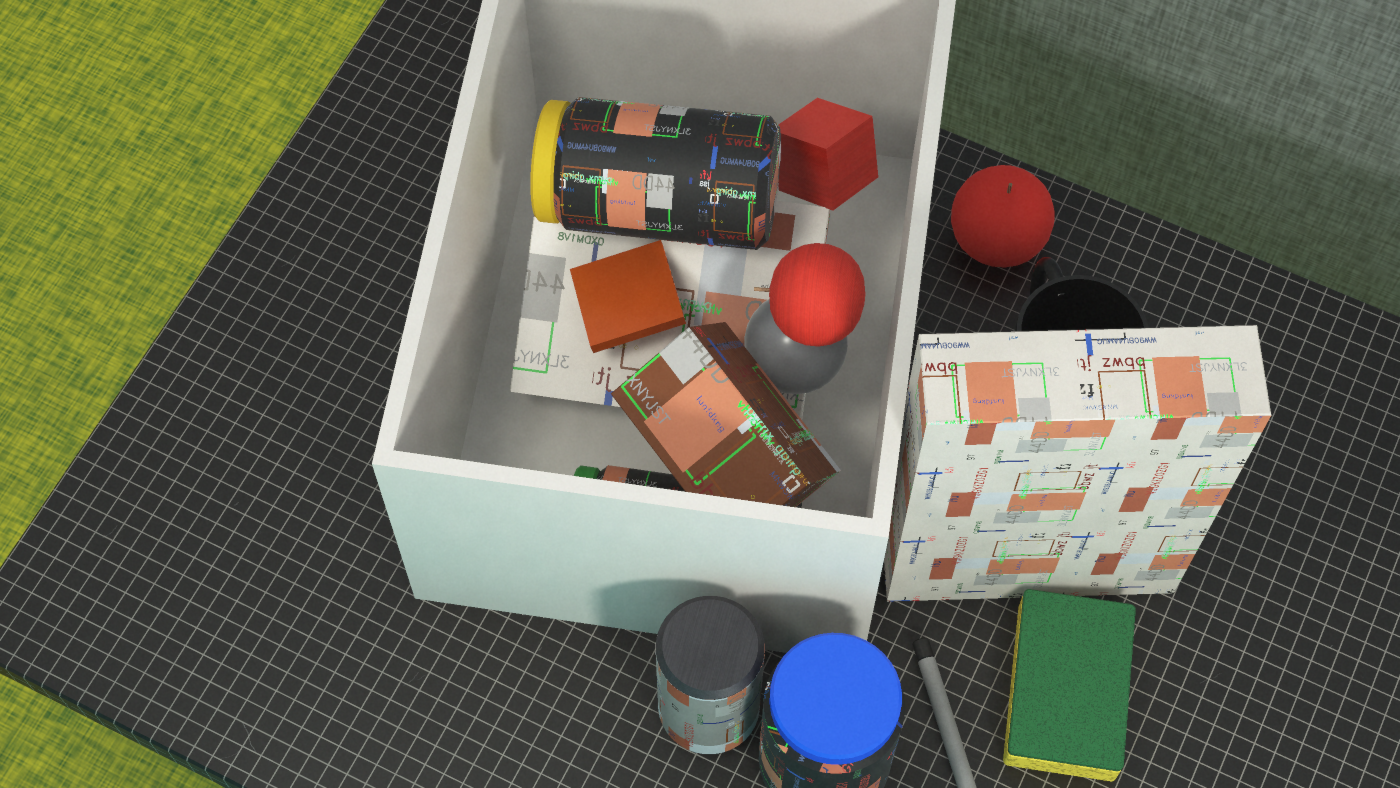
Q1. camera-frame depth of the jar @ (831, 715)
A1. I'd estimate 1.3 metres.

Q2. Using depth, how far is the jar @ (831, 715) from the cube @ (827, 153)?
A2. Approximately 0.4 metres.

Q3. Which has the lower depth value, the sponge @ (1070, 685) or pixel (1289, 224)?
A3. Looks like the sponge @ (1070, 685).

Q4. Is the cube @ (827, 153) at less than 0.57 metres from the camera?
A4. Nope

